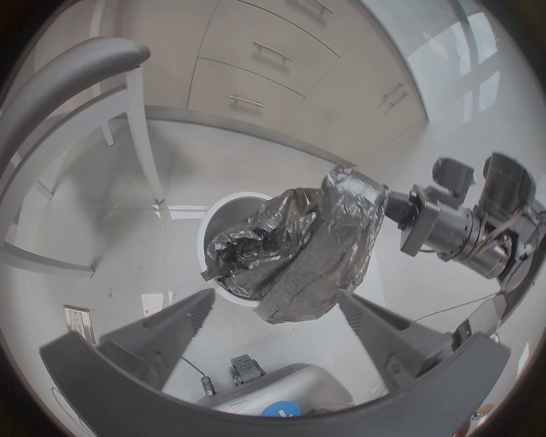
> Pixel (364, 112) or pixel (316, 181), farther from camera?
pixel (316, 181)
> Pick the nearer of pixel (375, 146) and pixel (167, 120).
pixel (167, 120)
> What's the depth to pixel (224, 335) (cm)?
38.1
> What's the depth to pixel (304, 170) (cm)?
87.2
> How far away does pixel (353, 186) sit from the point where this was shot (cm)?
12.8
> I'm wondering how far pixel (364, 112) is from pixel (353, 186). Give it in cm.
80.8
